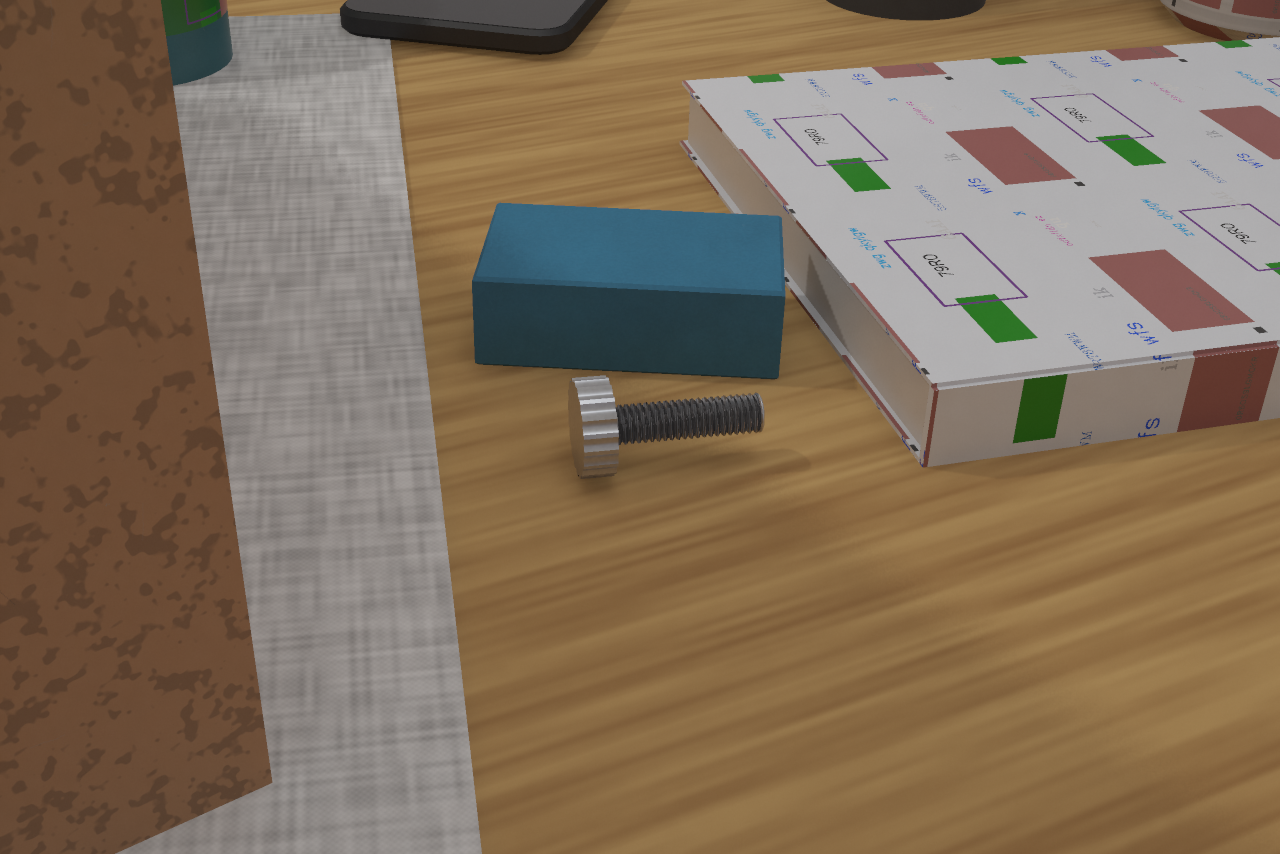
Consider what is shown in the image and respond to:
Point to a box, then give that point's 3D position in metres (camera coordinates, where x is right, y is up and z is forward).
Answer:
[630, 291], at (-0.002, 0.028, 0.320)

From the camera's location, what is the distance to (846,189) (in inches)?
14.52

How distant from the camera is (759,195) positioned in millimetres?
383

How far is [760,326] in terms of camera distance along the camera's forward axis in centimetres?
32.2

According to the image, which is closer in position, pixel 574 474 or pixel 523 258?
pixel 574 474

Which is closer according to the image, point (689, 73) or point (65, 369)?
point (65, 369)

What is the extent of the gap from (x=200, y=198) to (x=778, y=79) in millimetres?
159

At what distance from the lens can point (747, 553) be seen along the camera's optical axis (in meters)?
0.278

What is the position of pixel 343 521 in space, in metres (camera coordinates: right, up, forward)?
(-0.053, -0.017, 0.280)

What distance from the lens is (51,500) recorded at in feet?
0.601

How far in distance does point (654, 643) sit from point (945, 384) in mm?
80

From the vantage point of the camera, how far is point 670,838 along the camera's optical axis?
22.1 cm

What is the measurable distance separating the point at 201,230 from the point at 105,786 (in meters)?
0.200

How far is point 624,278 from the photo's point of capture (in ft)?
1.055

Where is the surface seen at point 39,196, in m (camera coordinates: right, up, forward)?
(-0.064, 0.025, 0.166)

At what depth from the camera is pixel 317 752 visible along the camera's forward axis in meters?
0.231

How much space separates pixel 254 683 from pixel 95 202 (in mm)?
75

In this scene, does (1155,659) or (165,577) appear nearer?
(165,577)
